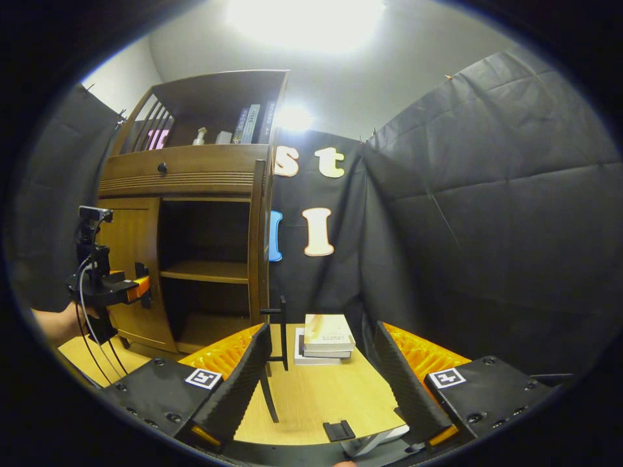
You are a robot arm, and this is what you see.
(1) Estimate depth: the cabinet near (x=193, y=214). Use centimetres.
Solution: 75.8 cm.
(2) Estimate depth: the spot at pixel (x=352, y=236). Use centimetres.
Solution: 122.5 cm.
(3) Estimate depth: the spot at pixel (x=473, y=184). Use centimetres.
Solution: 47.9 cm.
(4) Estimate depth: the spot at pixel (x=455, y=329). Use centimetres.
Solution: 49.8 cm.
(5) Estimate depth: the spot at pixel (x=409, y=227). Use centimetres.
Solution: 78.6 cm.
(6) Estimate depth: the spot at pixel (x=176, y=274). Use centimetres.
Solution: 45.1 cm.
